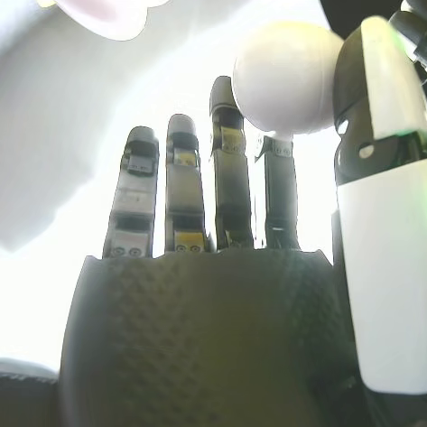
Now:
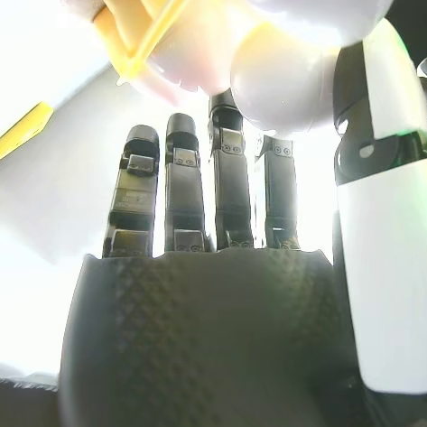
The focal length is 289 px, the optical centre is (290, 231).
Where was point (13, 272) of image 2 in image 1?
out of view
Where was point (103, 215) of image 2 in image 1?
[61, 183]
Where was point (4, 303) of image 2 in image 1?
out of view
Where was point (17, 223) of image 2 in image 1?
out of view
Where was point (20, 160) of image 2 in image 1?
out of view
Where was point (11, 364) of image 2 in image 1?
out of view
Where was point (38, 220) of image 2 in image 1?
out of view
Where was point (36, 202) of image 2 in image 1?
out of view
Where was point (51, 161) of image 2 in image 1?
out of view
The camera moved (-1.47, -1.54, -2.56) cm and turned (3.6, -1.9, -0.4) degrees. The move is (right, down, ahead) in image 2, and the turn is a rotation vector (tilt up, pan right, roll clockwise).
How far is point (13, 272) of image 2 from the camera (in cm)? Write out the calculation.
Match in image 1: out of view, so can't triangulate
Estimated depth ≈ 30.7 cm
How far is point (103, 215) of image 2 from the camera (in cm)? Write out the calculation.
Match in image 1: (61, 183)
Lens distortion: too large to triangulate
Estimated depth ≈ 34.1 cm
